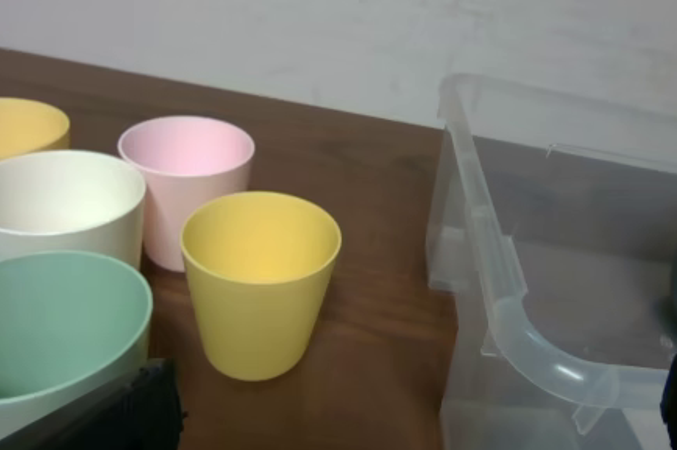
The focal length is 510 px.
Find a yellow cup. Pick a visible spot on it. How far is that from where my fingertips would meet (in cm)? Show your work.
Where the fingertips would meet: at (407, 382), depth ~ 9.5 cm
Yellow cup: at (261, 240), depth ~ 29.2 cm
Ahead = object depth - fingertip depth = 29.2 - 9.5 = 19.7 cm
Right of the fingertips ~ -8.7 cm
Down from the fingertips ~ -1.2 cm
Straight-line distance = sqrt(ahead**2 + right**2 + down**2) = sqrt(19.7**2 + (-8.7)**2 + (-1.2)**2) = 21.6 cm
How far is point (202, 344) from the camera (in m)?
0.291
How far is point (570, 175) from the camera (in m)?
0.402
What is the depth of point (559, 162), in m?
0.395
